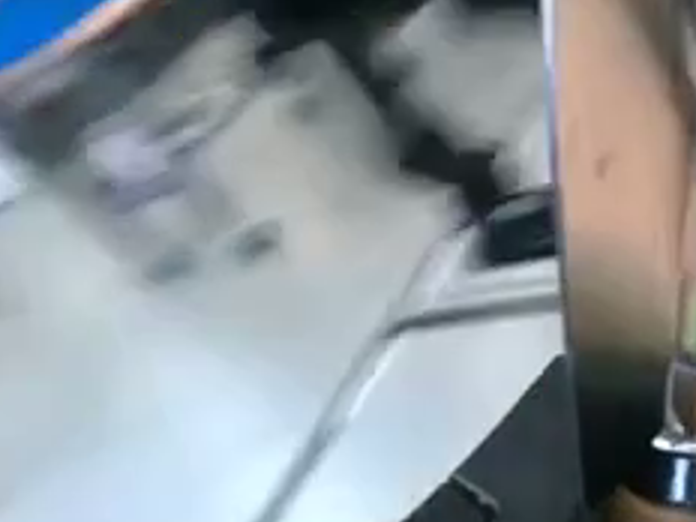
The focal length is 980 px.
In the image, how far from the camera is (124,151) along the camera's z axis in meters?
3.986

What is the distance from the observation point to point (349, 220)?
3657mm

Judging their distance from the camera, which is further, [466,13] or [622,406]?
[466,13]

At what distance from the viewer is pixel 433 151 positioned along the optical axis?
83.1 centimetres

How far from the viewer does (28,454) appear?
3.691m

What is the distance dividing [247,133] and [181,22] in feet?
1.767

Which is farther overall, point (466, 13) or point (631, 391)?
point (466, 13)

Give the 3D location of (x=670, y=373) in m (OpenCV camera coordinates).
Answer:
(0.030, 0.010, 0.086)

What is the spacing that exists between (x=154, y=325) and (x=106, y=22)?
111.6 cm

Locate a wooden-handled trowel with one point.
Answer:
[622,154]

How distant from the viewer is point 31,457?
143.67 inches

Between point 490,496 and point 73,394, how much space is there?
154.71 inches

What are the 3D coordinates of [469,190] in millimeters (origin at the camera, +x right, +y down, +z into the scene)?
(107, -62, 848)

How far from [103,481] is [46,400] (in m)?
0.906

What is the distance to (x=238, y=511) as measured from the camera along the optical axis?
8.462 feet

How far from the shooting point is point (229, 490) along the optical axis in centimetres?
269.0

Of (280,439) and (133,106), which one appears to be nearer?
(280,439)

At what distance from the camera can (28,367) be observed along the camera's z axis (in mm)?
4343
